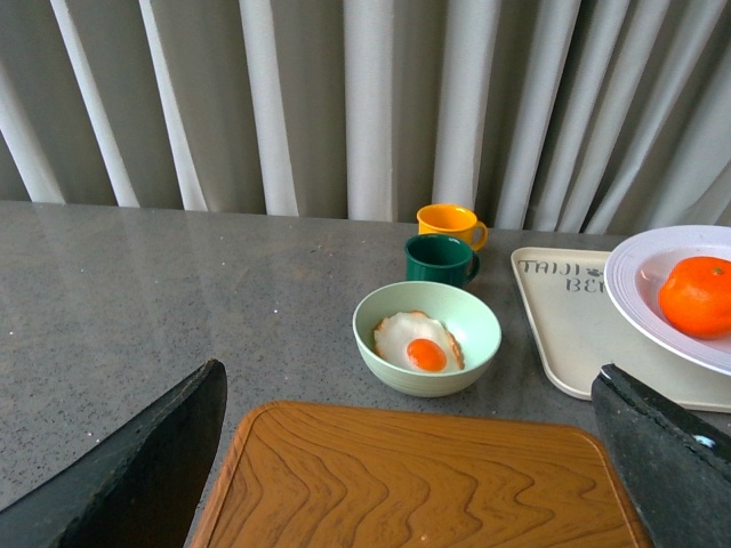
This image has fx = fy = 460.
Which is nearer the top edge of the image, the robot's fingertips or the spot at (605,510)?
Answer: The robot's fingertips are nearer the top of the image than the spot at (605,510).
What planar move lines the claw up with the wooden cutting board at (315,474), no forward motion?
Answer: Shift it 43 mm left and 209 mm down.
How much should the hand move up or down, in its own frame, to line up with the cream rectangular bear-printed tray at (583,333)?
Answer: You'd move 216 mm down.
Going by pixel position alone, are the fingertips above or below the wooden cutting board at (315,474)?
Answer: The fingertips appear above the wooden cutting board at (315,474) in the photo.
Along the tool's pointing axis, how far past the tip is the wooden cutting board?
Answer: The wooden cutting board is 132 mm ahead.
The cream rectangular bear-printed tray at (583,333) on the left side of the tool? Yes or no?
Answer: No
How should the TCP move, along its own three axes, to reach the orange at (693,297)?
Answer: The gripper should go 288 mm right, 147 mm down and 266 mm forward.
